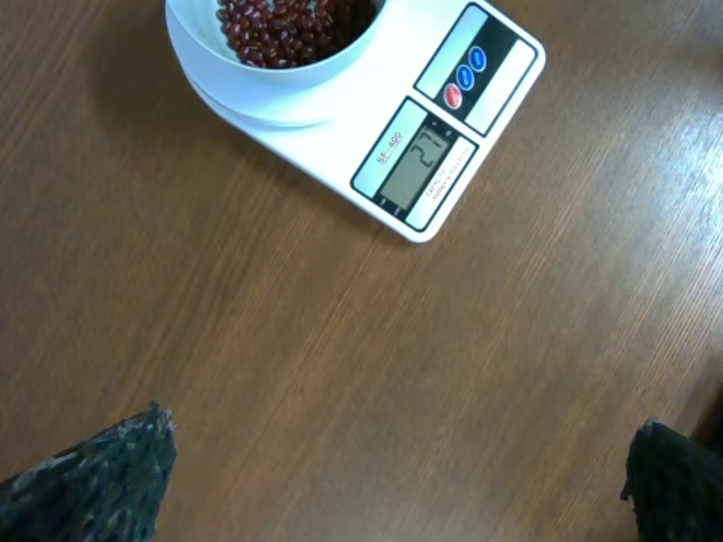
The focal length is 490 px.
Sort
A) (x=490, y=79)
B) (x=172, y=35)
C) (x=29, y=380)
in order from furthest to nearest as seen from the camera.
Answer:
(x=29, y=380), (x=490, y=79), (x=172, y=35)

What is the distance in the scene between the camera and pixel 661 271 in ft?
1.009

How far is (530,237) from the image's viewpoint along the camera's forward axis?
0.316 meters

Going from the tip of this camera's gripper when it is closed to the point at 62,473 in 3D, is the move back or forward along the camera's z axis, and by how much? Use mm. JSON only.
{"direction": "back", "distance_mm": 23}

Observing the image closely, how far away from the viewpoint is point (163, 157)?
0.337 meters

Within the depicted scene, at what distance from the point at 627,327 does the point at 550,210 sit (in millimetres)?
93

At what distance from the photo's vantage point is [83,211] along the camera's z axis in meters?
0.340

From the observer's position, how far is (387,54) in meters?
0.300

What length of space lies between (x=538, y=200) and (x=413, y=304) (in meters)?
0.108

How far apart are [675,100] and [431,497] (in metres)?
0.313

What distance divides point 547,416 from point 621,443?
52mm

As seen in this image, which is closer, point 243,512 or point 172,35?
point 172,35

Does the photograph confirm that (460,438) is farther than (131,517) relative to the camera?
Yes

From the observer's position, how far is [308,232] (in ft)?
1.073

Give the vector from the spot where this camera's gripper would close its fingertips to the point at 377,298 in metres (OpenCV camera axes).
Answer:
(0.003, -0.016, 0.227)

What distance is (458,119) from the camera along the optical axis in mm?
306

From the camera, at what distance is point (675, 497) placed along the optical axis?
7.8 cm

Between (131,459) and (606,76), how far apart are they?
1.148 feet

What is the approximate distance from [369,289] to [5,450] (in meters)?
0.257

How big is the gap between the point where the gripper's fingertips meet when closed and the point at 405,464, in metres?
0.240

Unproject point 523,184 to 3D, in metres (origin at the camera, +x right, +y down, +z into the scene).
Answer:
(0.108, -0.058, 0.317)

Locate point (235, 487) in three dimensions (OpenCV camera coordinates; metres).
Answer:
(-0.080, 0.140, 0.323)

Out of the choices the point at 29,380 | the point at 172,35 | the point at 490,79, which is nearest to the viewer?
the point at 172,35

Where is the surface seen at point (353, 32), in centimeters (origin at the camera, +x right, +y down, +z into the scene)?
(-0.4, -13.8, 28.4)

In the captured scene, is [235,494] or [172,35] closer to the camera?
[172,35]

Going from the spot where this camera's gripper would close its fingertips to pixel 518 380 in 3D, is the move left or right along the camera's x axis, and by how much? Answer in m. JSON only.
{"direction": "right", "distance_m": 0.095}

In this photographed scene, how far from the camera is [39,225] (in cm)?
34.2
